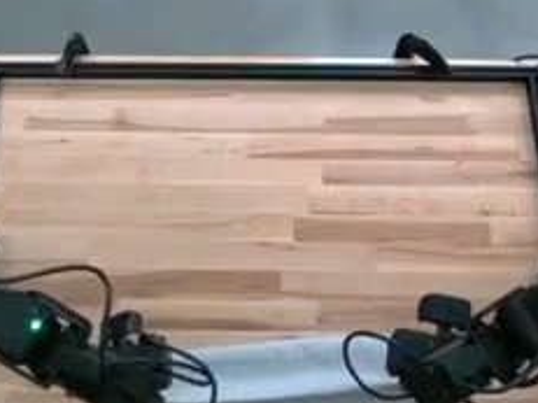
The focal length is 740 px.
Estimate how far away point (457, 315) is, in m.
0.934
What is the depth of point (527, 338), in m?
0.747
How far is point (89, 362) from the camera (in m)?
0.731
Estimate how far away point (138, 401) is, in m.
0.868
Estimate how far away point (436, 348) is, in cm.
86.5
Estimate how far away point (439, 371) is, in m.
0.760
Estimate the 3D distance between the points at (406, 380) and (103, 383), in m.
0.337
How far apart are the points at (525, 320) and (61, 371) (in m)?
0.474
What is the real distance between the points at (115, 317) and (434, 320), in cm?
39.5
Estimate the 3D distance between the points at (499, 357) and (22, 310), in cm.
49.0
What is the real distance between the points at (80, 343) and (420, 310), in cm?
42.7
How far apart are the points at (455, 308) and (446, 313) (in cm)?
1.7
